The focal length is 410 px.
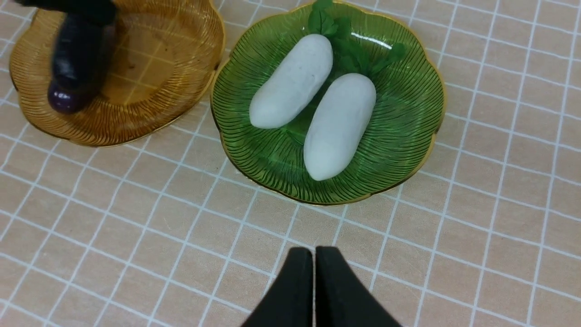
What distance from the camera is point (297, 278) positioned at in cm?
9.5

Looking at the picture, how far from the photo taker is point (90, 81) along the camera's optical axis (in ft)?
1.535

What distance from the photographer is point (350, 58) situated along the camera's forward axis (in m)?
0.480

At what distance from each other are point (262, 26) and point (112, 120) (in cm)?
20.7

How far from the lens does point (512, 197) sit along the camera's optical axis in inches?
17.10

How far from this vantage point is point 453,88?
1.588 feet

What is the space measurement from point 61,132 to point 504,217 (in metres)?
0.482

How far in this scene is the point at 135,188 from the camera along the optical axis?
45.2cm

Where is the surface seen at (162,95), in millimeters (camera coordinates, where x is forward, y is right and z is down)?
(495, -164, -91)

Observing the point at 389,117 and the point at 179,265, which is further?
the point at 389,117

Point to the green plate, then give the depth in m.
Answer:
(408, 136), 0.451 m

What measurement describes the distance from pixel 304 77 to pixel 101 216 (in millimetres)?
263

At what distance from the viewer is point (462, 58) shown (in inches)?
19.66

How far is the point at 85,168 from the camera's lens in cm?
46.4

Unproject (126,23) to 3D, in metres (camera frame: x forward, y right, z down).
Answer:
(0.537, -0.224, -0.191)

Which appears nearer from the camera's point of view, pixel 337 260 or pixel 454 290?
pixel 337 260

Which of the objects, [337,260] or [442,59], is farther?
[442,59]

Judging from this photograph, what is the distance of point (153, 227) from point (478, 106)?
0.385m
